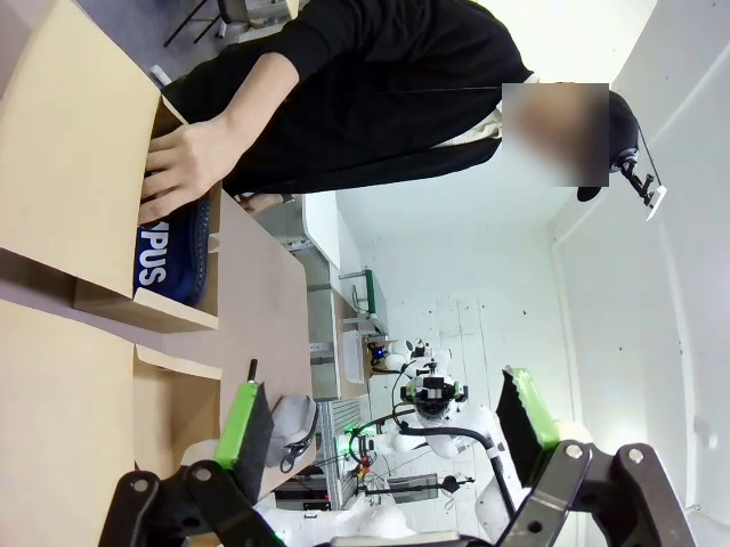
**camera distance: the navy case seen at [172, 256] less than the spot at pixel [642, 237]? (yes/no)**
Yes

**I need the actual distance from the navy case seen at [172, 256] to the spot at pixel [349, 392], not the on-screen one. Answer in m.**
1.793 m

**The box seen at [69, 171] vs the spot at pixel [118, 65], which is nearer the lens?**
The box seen at [69, 171]

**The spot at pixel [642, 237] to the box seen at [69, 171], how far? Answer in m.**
2.929 m

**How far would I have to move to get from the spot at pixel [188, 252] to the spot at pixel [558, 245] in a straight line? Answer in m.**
3.708 m

